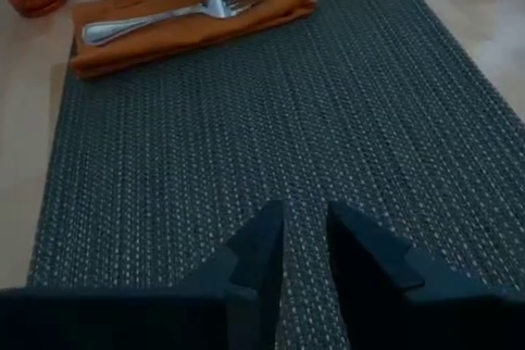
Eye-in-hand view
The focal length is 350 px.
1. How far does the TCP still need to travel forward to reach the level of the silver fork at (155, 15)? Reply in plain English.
Around 301 millimetres forward.
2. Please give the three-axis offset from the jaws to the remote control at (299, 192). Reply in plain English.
I can't find the remote control in this picture.
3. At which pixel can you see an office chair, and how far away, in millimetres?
I don't see any office chair in this image.
